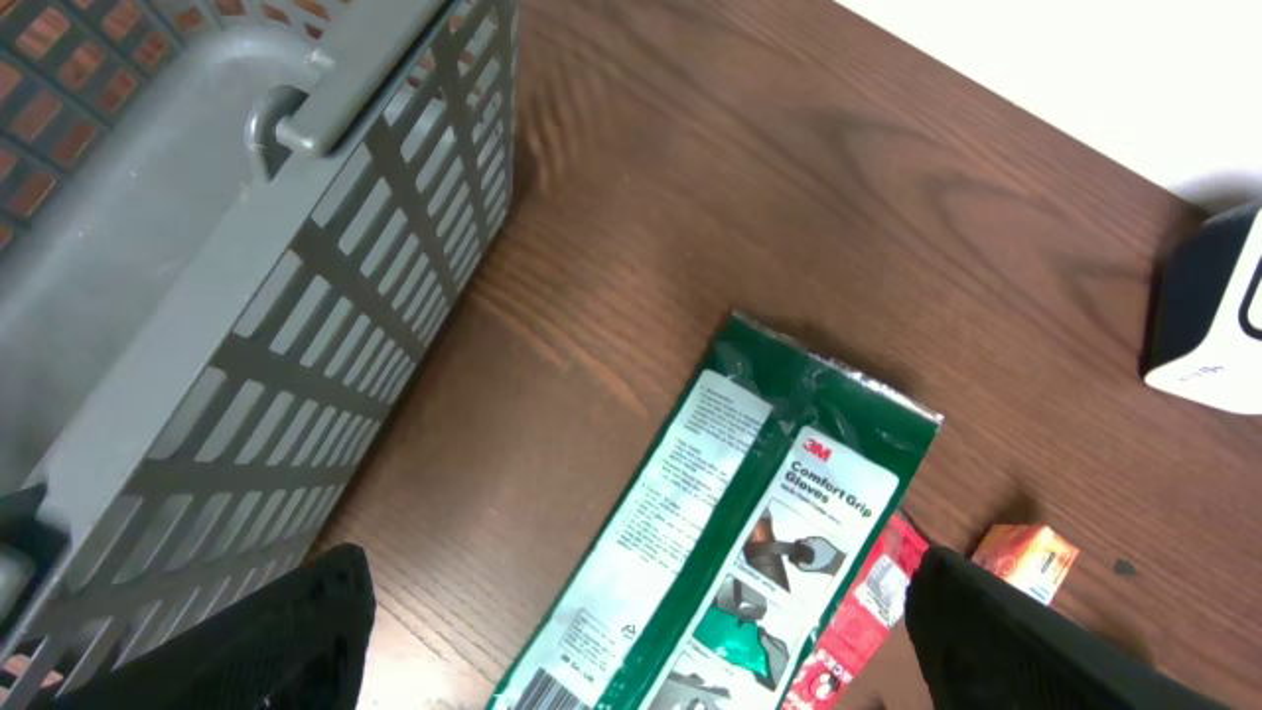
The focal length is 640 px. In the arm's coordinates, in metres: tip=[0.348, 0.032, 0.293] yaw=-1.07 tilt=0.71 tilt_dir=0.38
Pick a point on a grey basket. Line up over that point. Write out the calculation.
Grey basket: pixel (247, 227)
Where the gripper would land: (577, 531)
Offset right in the picture ≈ -0.092 m
Offset up in the picture ≈ 0.079 m
Picture right, in the arm's axes = (cos(yaw), sin(yaw)) = (cos(-1.07), sin(-1.07)) = (0.480, -0.877)
Picture up, in the arm's axes = (-sin(yaw), cos(yaw)) = (0.877, 0.480)
Move = offset right × picture right + offset up × picture up = -0.092 × (0.480, -0.877) + 0.079 × (0.877, 0.480) = (0.025, 0.119) m
New position = tip + move = (0.348, 0.032) + (0.025, 0.119) = (0.373, 0.151) m
Distance to move = √(0.025² + 0.119²) = 0.122 m
Lined up to begin with (within 0.02 m)? 0.122 ≥ 0.02, so no
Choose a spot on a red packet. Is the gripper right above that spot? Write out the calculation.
Red packet: pixel (870, 612)
Where the gripper would land: (577, 531)
Offset right in the picture ≈ 0.164 m
Offset up in the picture ≈ -0.043 m
Picture right, in the arm's axes = (cos(yaw), sin(yaw)) = (cos(-1.07), sin(-1.07)) = (0.480, -0.877)
Picture up, in the arm's axes = (-sin(yaw), cos(yaw)) = (0.877, 0.480)
Move = offset right × picture right + offset up × picture up = 0.164 × (0.480, -0.877) + (-0.043) × (0.877, 0.480) = (0.041, -0.164) m
New position = tip + move = (0.348, 0.032) + (0.041, -0.164) = (0.389, -0.132) m
Distance to move = √(0.041² + (-0.164)²) = 0.169 m
Lined up (within 0.02 m)? 0.169 ≥ 0.02, so no
